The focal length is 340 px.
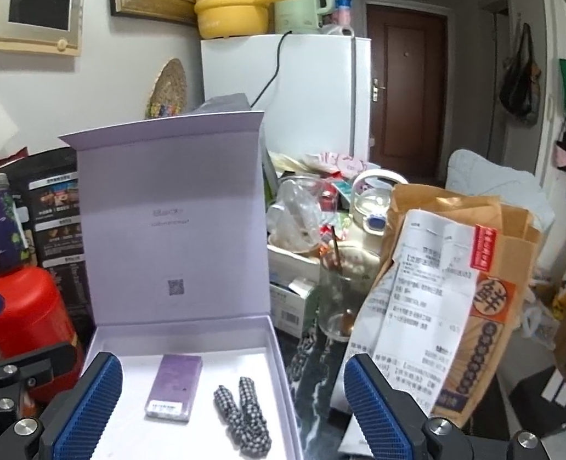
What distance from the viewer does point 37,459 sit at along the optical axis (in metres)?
0.051

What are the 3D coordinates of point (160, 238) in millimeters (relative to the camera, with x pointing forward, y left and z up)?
(372, 140, -9)

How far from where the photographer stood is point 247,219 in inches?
15.36

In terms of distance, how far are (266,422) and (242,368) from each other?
0.097m

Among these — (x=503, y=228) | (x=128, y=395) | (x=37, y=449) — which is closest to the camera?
(x=37, y=449)

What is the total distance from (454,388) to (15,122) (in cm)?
72.7

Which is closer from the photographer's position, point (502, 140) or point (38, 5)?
point (38, 5)

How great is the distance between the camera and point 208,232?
0.382 meters

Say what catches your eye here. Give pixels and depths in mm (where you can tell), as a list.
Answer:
- red canister [27,317]: 260 mm
- black-and-white checked hair tie [246,414]
- small purple carton [175,387]: 337 mm

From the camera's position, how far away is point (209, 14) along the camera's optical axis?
2.767ft

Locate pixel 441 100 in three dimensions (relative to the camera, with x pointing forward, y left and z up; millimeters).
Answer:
(3308, -1813, 1467)

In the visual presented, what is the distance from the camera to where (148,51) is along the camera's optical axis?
0.784 meters

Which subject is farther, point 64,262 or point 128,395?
point 64,262

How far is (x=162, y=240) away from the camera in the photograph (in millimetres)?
373

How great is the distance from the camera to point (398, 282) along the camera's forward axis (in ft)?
0.979

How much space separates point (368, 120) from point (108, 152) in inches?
31.01

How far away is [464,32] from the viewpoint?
265.6cm

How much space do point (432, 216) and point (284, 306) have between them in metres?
0.236
